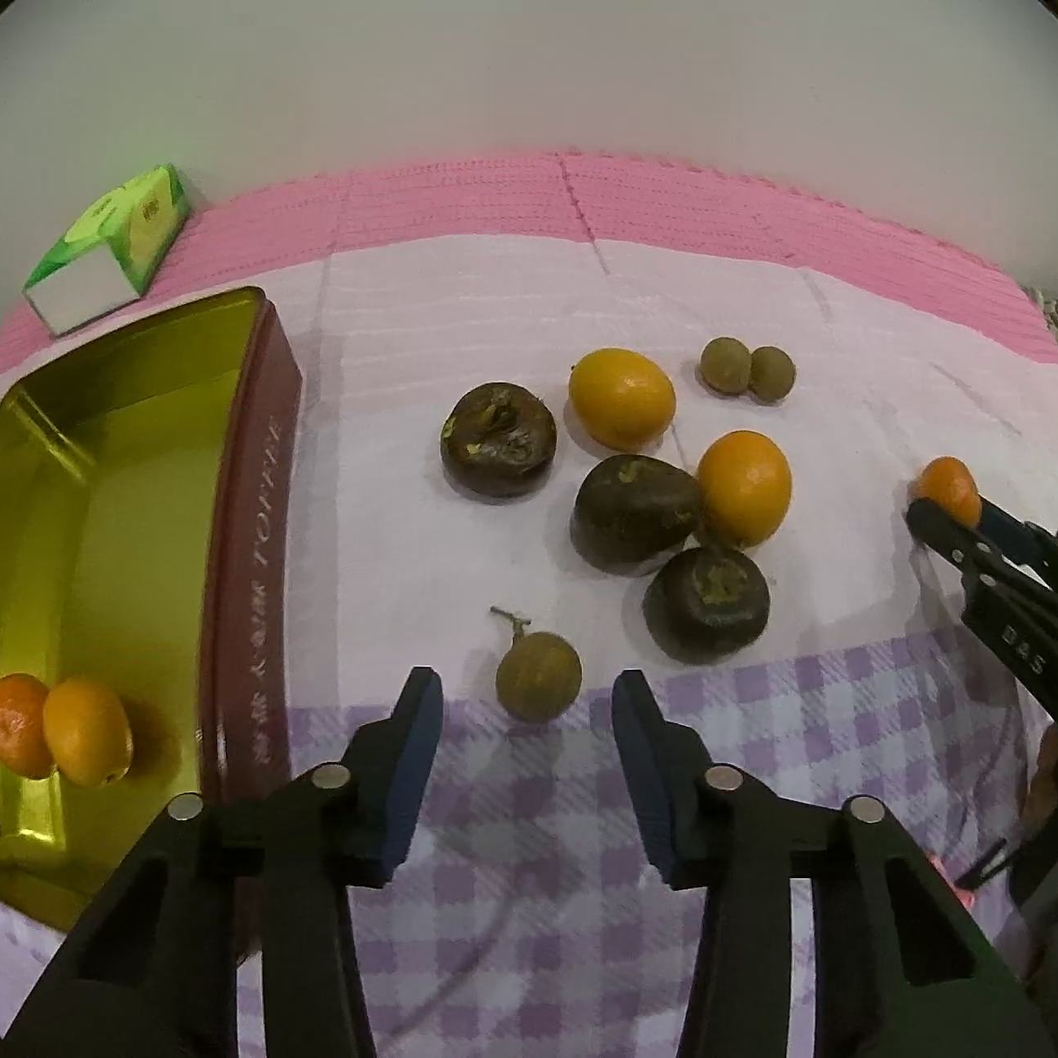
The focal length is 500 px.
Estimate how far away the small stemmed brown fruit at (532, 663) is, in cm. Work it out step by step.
True size: about 2.3 cm
Endpoints: (497, 666), (579, 661)
Size in pixels = sqrt((579 - 497)^2 + (666 - 661)^2) = 82 px
Depth = focal length * true size / size in pixels = 500 * 2.3 / 82 = 14.0 cm
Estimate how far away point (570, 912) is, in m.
0.122
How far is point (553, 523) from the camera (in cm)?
17.5
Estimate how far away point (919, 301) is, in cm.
27.3
